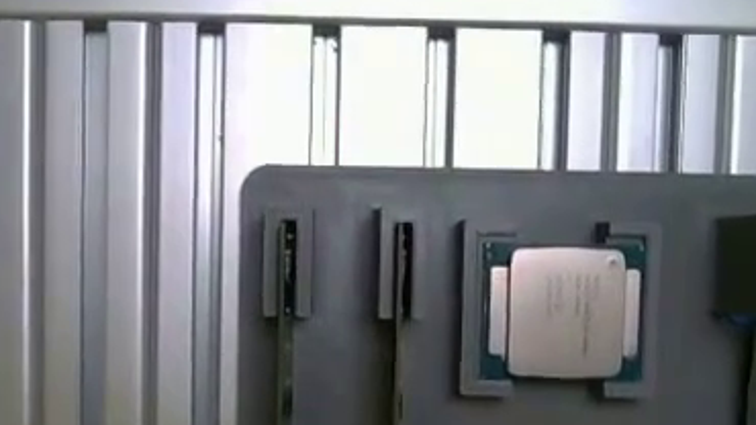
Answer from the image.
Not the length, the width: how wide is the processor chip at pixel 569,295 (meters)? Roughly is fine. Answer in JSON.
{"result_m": 0.04}
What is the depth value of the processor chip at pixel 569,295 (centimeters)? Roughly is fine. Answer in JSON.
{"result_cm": 26}
